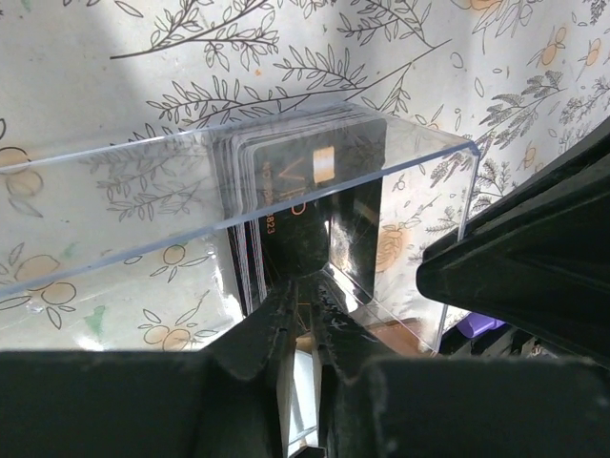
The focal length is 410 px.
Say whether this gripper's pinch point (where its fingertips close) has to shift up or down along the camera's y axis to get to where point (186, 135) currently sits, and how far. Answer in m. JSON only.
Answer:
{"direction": "up", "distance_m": 0.051}

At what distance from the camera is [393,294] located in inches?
9.65

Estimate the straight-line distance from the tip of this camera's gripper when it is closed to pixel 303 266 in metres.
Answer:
0.014

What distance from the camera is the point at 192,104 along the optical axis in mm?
133

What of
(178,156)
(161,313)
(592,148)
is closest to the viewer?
(592,148)

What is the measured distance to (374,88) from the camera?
16.9 cm

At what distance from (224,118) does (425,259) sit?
0.089 meters

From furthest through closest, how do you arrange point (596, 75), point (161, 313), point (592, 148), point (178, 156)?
point (596, 75) → point (161, 313) → point (178, 156) → point (592, 148)

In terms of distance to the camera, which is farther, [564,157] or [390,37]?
[390,37]

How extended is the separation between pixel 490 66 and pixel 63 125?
188mm

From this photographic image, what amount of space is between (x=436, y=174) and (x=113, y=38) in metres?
0.161

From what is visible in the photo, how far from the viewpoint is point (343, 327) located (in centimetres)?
9.4

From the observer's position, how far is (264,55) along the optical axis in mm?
139

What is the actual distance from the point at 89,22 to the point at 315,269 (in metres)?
0.111

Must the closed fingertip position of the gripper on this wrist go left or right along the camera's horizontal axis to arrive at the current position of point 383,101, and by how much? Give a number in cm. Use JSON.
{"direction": "right", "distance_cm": 3.5}

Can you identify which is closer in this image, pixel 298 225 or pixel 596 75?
pixel 298 225

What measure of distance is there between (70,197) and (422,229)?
0.575 feet

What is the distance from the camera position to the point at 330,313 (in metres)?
0.105

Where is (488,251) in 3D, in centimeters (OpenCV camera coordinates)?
(5.6, 0.7, 12.5)

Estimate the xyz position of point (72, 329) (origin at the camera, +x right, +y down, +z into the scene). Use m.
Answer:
(-0.083, 0.036, 0.145)

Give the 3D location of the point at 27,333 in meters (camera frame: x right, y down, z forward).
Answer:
(-0.093, 0.035, 0.137)

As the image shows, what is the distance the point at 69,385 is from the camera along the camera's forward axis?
33 mm

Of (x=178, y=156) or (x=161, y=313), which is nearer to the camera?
(x=178, y=156)

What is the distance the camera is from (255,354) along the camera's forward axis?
0.255 ft

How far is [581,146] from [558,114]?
0.527 feet

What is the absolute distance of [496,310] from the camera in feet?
0.438

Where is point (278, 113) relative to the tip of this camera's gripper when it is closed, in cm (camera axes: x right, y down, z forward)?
(-0.9, -6.3, 0.2)
